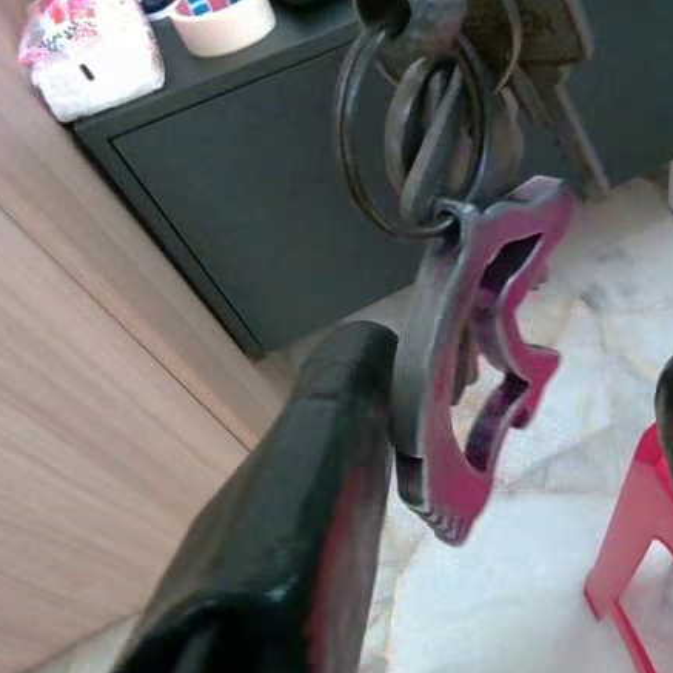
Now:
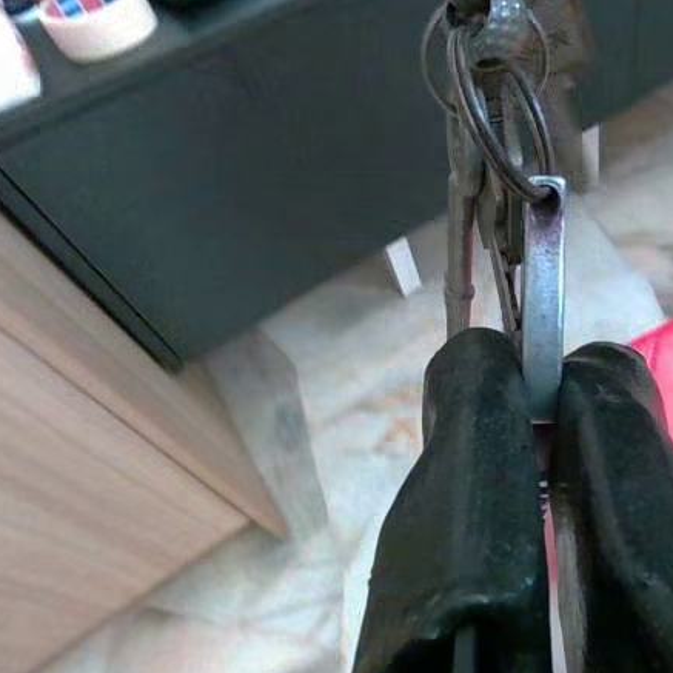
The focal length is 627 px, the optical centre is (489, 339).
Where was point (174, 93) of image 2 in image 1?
[284, 90]
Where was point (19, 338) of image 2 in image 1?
[118, 317]
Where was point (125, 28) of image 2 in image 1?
[246, 27]
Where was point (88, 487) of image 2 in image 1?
[166, 465]
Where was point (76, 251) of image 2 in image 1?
[178, 237]
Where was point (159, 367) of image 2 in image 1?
[241, 353]
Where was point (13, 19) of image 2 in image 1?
[147, 15]
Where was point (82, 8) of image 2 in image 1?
[209, 7]
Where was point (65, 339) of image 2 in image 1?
[159, 321]
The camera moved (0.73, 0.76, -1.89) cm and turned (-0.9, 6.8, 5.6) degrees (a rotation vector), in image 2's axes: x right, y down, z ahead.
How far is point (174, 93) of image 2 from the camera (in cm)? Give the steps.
Match in image 1: (284, 90)
Lens distortion: small
Corrected for the turn = (284, 90) rotated by (0.9, -6.8, -5.6) degrees = (171, 92)
Parallax in x = 171 - 174 = -3 px, too small to triangulate
Depth by eye: about 58.9 cm
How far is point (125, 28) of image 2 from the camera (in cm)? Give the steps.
Match in image 1: (246, 27)
Lens distortion: small
Corrected for the turn = (246, 27) rotated by (0.9, -6.8, -5.6) degrees = (121, 26)
Parallax in x = 121 - 125 = -4 px, too small to triangulate
Depth by eye: about 56.6 cm
